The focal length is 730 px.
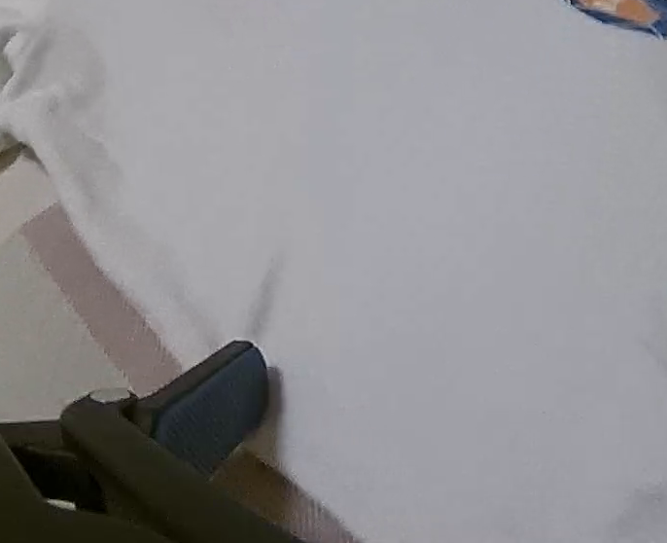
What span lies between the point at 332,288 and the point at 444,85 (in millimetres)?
69

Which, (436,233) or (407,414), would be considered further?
(436,233)

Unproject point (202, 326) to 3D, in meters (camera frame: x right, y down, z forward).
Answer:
(-0.031, 0.013, 0.168)

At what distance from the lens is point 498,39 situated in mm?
200

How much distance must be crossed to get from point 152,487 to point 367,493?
0.227ft

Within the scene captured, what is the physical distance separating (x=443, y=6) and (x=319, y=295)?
0.105 m

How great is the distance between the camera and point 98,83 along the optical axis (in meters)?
0.218

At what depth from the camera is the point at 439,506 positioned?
139mm

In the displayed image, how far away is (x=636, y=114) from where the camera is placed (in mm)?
177

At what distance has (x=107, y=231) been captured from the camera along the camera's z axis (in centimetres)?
18.8

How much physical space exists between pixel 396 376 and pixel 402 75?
0.090 metres

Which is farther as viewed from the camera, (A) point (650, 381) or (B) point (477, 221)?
(B) point (477, 221)

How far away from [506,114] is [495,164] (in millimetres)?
17

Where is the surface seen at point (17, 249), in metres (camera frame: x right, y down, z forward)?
(-0.090, -0.004, 0.192)

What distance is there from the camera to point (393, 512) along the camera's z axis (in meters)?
0.139

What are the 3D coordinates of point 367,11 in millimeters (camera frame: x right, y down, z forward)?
(9, -81, 218)

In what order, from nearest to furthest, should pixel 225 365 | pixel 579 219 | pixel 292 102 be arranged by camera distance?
pixel 225 365, pixel 579 219, pixel 292 102

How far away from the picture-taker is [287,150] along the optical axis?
0.191m

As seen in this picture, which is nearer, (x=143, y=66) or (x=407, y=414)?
(x=407, y=414)

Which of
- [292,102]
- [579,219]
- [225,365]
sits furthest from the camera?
[292,102]

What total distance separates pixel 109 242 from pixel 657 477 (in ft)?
0.469

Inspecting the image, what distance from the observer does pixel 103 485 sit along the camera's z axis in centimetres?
8.8

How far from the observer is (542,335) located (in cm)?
15.3
